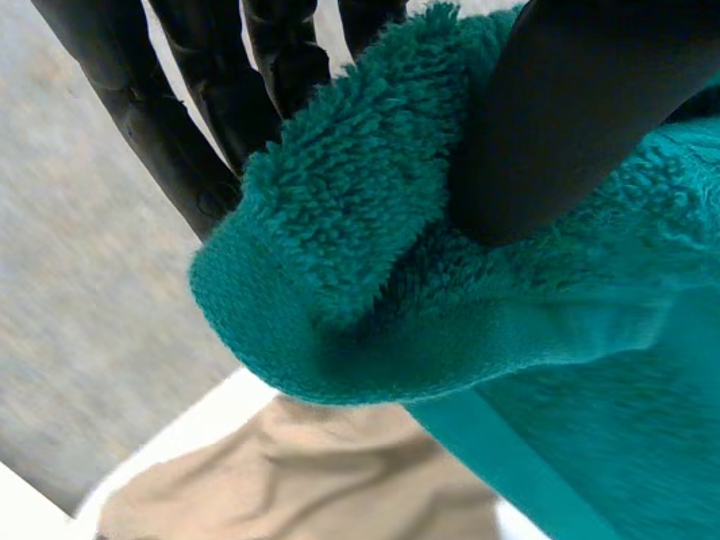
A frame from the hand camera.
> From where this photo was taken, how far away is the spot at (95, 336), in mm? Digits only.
607
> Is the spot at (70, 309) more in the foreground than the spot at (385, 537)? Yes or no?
no
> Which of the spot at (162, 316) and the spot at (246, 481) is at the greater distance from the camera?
spot at (162, 316)
